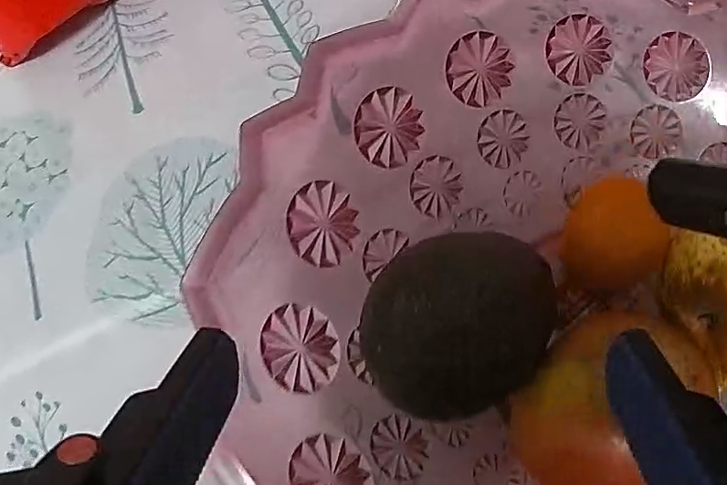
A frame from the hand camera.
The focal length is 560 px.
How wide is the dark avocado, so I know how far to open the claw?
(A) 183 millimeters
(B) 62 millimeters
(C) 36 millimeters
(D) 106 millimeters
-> B
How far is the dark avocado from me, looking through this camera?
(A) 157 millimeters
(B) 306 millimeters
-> A
